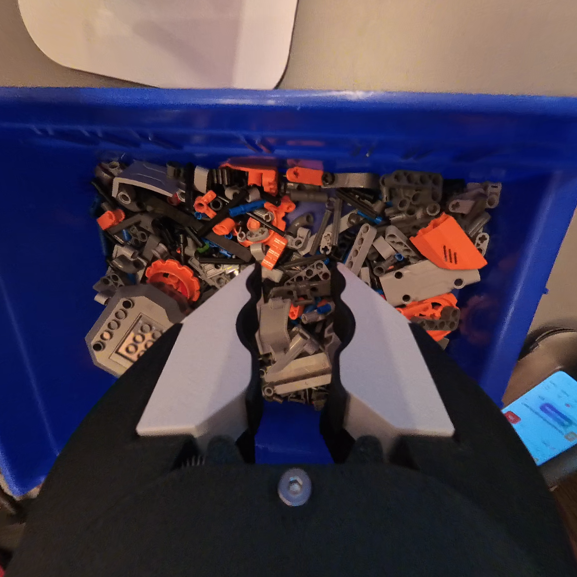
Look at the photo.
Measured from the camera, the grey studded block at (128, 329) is 17 centimetres away.
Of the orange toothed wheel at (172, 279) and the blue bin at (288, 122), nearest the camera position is the blue bin.
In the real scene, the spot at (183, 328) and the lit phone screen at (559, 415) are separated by 26 centimetres, point to point.
